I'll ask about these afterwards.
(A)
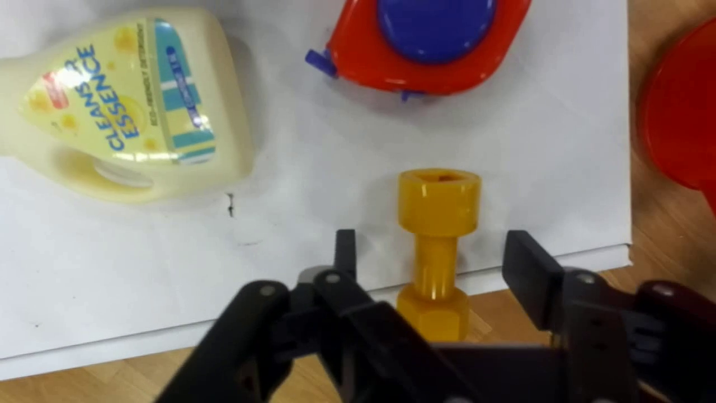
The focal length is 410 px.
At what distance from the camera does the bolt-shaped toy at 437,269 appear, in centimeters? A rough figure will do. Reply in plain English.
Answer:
It's about 15 centimetres away.
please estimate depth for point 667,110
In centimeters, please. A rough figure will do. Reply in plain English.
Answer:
That's 24 centimetres.
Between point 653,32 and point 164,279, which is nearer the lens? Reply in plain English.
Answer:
Should be point 164,279.
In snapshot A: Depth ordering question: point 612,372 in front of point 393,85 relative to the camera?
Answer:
Yes.
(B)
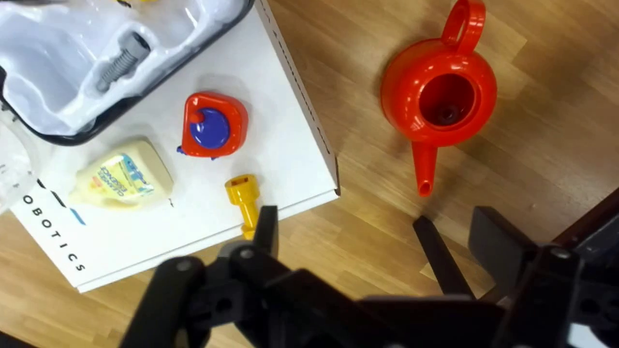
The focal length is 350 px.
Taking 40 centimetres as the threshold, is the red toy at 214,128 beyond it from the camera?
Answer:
No.
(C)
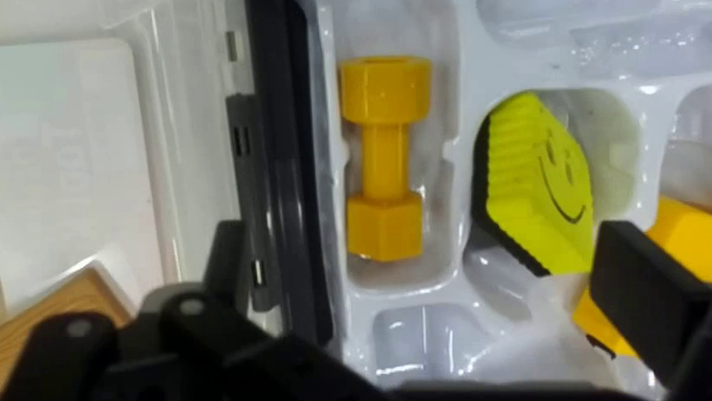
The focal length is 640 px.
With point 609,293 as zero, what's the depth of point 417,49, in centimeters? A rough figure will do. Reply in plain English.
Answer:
Around 6 centimetres deeper.
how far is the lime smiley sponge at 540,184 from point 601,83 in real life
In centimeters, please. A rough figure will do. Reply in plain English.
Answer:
That's roughly 4 centimetres.
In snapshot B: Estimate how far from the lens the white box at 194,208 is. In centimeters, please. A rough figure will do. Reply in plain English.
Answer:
Estimated at 36 centimetres.
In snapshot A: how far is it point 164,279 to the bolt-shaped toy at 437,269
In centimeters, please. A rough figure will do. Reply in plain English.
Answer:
Somewhere around 12 centimetres.
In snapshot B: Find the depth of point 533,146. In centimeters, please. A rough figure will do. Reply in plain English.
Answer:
43 centimetres or so.
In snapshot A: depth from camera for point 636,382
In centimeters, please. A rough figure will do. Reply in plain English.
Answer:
Estimated at 8 centimetres.
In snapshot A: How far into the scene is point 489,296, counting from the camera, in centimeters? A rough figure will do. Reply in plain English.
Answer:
Approximately 30 centimetres.
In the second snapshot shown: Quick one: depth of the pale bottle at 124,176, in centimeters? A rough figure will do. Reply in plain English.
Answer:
32 centimetres, roughly.
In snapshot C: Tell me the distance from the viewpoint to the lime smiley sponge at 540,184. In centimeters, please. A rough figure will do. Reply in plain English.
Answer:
Its depth is about 22 centimetres.
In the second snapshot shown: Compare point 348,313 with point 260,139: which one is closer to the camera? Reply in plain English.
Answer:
That's point 348,313.
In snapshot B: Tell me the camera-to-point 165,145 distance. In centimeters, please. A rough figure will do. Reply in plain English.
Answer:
That's 34 centimetres.
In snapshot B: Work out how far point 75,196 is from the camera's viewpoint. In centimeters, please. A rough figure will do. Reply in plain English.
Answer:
Maybe 34 centimetres.
